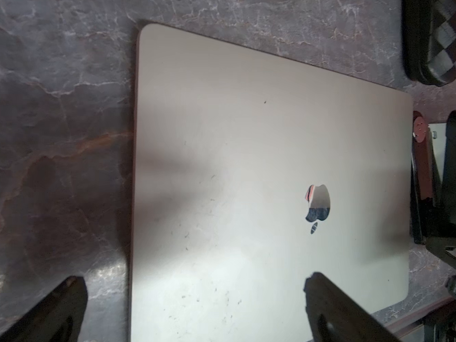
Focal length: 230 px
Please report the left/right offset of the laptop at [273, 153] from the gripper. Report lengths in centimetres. Roughly 6.0 centimetres right.
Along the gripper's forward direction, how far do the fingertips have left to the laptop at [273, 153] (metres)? About 0.095 metres.
